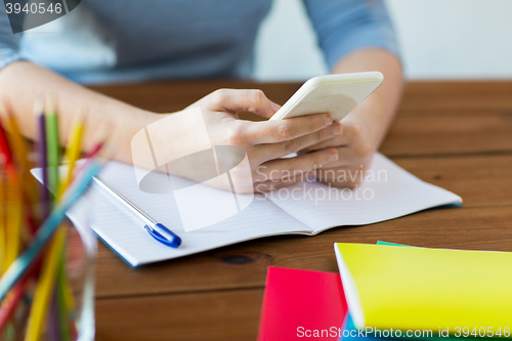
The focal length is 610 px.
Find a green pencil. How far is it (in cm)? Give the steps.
Pixel: (52, 142)
Edge pixels: (50, 94), (53, 195)
Apparent span = √((53 - 50)² + (195 - 94)²) = 101 px
Real span ≈ 4.8 cm
Distance from the camera = focal length × real span / apparent span = 610 × 4.8 / 101 = 29.0 cm
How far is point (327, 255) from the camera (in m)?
0.432
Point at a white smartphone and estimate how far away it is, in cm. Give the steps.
Pixel: (330, 95)
Edge pixels: (270, 118), (383, 79)
Apparent span = √((383 - 270)² + (118 - 79)²) = 120 px
Real span ≈ 8.6 cm
Distance from the camera = focal length × real span / apparent span = 610 × 8.6 / 120 = 43.7 cm
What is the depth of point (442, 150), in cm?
65.0
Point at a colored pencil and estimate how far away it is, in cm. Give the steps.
Pixel: (42, 157)
Edge pixels: (39, 99), (45, 217)
Apparent span = √((45 - 39)² + (217 - 99)²) = 118 px
Real span ≈ 5.6 cm
Distance from the camera = focal length × real span / apparent span = 610 × 5.6 / 118 = 28.9 cm
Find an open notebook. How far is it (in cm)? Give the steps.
Pixel: (258, 215)
Edge pixels: (74, 221), (458, 197)
Apparent span = √((458 - 74)² + (221 - 197)²) = 385 px
Real span ≈ 30.2 cm
Distance from the camera = focal length × real span / apparent span = 610 × 30.2 / 385 = 47.8 cm
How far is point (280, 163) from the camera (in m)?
0.508
